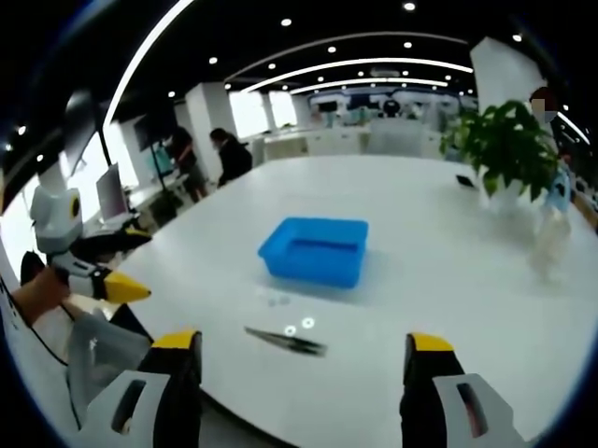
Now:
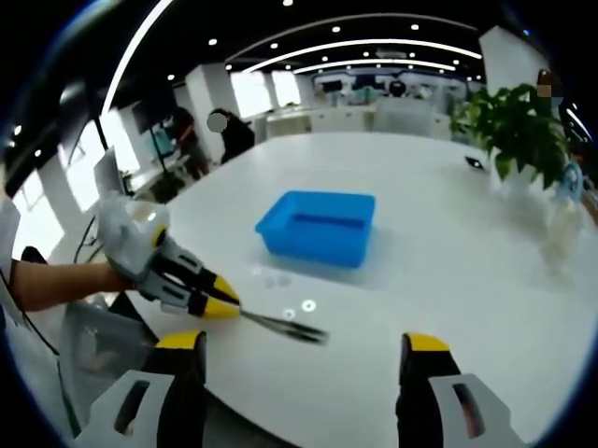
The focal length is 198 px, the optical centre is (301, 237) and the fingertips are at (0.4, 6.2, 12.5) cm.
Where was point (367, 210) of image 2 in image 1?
[361, 235]
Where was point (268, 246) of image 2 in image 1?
[270, 269]
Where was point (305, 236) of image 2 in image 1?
[304, 260]
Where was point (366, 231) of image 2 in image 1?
[360, 255]
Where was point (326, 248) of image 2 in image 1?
[324, 271]
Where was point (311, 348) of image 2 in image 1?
[311, 360]
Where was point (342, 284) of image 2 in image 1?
[339, 302]
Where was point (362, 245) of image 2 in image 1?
[356, 268]
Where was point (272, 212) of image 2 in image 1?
[272, 237]
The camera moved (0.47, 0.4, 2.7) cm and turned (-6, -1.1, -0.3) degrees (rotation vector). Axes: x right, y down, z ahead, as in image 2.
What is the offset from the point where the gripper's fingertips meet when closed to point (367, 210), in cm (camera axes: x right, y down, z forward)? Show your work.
Match in image 1: (361, 235)
Lens distortion: small
With the camera's turn undone = (361, 235) rotated by (6, 1.1, 0.3) degrees = (366, 214)
Parallax in y = 214 - 210 = 4 px, too small to triangulate
Depth ≈ 32.6 cm
Right of the camera ≈ 11.3 cm
Down from the camera ≈ -4.7 cm
Offset = (right, down, depth) - fingertips = (11.3, -4.7, 32.6) - (0.4, 6.2, 12.5) = (10.9, -10.9, 20.1) cm
Between the fingers? no
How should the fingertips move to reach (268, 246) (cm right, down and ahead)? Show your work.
Match in image 1: (270, 269)
Lens distortion: small
With the camera's turn undone = (270, 269) rotated by (6, 1.1, 0.3) degrees = (274, 248)
Parallax in x = 274 - 268 = 6 px, too small to triangulate
Depth ≈ 32.1 cm
Right of the camera = (x - centre x) × depth / focal length = (268 - 301) × 32.1 / 198 = -5.3 cm
Down from the camera = (y - centre y) × depth / focal length = (246 - 237) × 32.1 / 198 = 1.5 cm
Offset = (right, down, depth) - fingertips = (-5.3, 1.5, 32.1) - (0.4, 6.2, 12.5) = (-5.7, -4.7, 19.6) cm
Between the fingers? no
